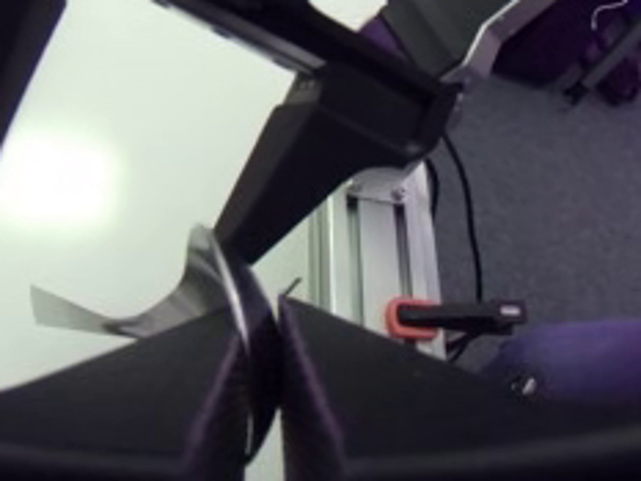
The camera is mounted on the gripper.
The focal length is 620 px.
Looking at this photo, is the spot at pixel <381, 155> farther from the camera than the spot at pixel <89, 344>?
No.
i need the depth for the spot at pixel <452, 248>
1.51 m.
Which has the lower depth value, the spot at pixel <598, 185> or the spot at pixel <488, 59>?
The spot at pixel <488, 59>.
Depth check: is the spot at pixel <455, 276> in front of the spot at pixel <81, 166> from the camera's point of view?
No.
